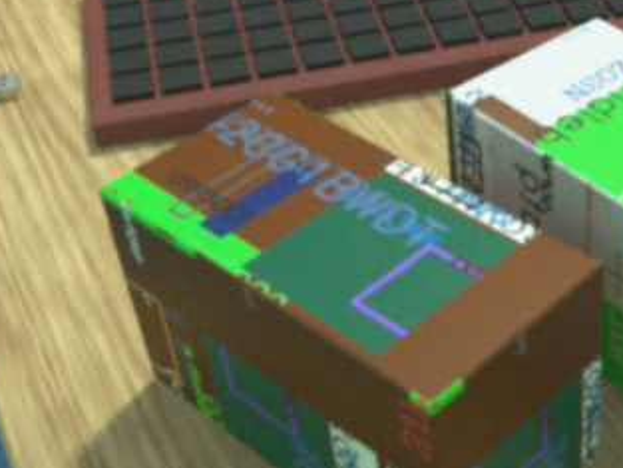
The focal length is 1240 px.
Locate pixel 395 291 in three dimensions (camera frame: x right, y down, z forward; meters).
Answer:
(0.021, 0.014, 0.308)

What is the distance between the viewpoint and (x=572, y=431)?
1.096ft

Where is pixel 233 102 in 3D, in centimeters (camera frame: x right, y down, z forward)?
(-3.0, -5.2, 50.2)

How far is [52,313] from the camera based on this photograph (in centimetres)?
43.5

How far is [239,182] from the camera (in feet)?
1.15

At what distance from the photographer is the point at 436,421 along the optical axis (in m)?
0.28

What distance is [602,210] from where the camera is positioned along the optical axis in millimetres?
338

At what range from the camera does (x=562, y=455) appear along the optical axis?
336 millimetres

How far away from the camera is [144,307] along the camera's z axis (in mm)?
379

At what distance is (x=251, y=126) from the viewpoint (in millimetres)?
371
